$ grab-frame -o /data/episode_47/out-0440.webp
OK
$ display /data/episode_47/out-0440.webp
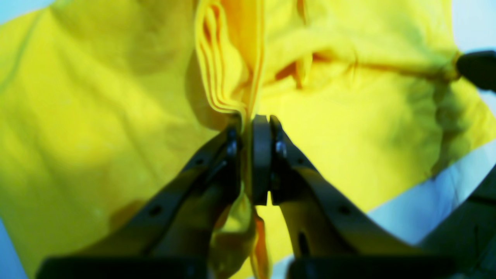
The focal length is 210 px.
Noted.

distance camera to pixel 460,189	0.226 m
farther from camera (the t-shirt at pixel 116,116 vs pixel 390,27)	pixel 390,27
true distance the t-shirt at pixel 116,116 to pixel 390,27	0.248 m
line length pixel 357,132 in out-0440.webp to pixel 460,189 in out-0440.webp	0.152 m
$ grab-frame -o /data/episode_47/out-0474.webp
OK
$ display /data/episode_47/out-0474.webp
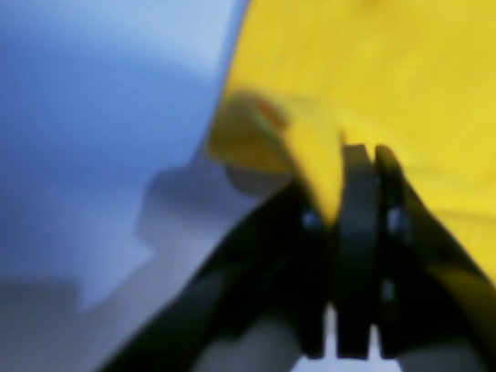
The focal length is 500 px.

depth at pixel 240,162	0.175 m
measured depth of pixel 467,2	0.176 m
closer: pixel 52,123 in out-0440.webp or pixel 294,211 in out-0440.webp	pixel 294,211 in out-0440.webp
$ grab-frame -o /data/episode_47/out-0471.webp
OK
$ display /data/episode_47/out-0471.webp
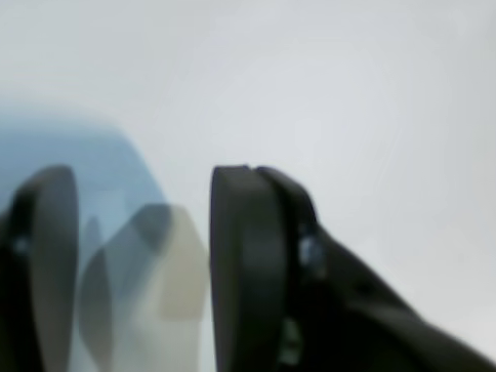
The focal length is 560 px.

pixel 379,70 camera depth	0.159 m
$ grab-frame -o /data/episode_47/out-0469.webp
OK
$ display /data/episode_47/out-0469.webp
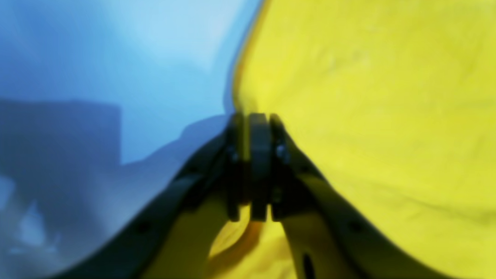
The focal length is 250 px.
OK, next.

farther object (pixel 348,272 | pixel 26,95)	pixel 26,95
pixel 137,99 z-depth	0.125 m
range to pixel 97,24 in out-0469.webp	0.121 m
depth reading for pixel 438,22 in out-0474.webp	0.176 m
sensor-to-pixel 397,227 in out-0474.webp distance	0.089 m
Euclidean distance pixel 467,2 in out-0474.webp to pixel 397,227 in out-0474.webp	0.128 m
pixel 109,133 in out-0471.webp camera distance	0.142 m
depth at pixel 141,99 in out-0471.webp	0.145 m
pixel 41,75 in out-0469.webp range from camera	0.120 m
